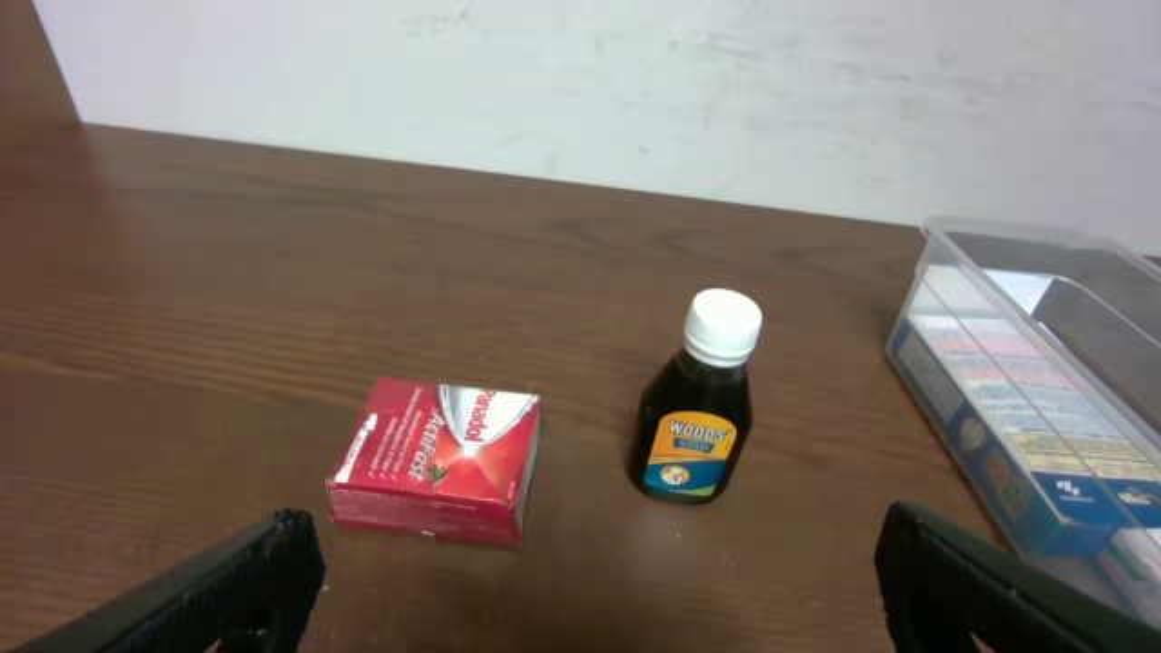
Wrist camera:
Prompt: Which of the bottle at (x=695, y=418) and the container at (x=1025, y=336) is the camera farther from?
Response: container

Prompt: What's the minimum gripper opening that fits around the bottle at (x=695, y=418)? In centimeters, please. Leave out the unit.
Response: 4.6

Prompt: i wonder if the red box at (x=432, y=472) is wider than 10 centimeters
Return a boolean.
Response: False

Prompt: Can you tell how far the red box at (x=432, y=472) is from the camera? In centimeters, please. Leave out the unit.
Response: 26.1

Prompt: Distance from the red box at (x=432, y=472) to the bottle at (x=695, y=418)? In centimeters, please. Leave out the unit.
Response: 11.9

